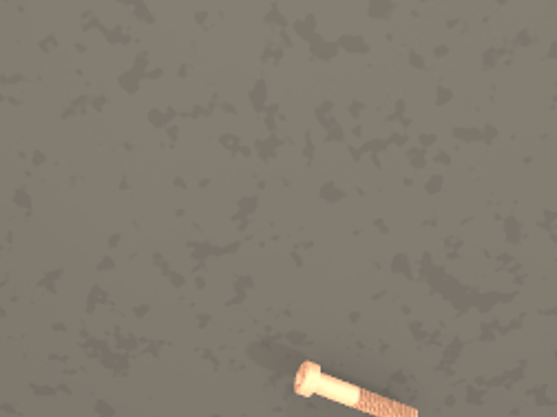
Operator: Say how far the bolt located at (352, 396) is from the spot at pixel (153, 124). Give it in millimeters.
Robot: roughly 62 millimeters
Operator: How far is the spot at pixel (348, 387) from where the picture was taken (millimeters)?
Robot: That's 165 millimeters.
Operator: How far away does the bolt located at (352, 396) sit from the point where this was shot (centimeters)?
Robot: I'd say 16.4 centimeters.
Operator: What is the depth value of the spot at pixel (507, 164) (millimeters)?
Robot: Approximately 150 millimeters.
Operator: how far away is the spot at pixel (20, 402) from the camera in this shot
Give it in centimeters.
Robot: It's roughly 17.0 centimeters from the lens.
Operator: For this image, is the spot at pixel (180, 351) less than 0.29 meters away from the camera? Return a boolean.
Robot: true
